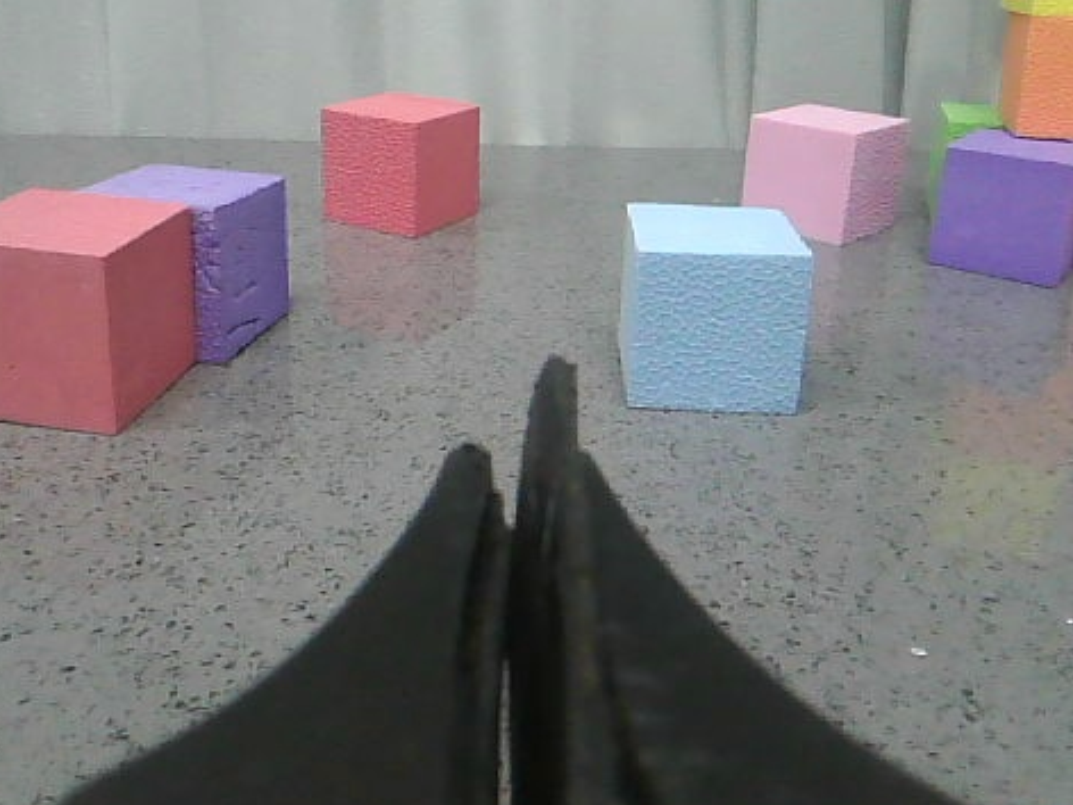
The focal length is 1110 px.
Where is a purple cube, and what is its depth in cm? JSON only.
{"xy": [217, 255], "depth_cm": 40.3}
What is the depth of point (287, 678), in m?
0.07
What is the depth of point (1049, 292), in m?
0.53
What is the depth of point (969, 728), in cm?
24.7
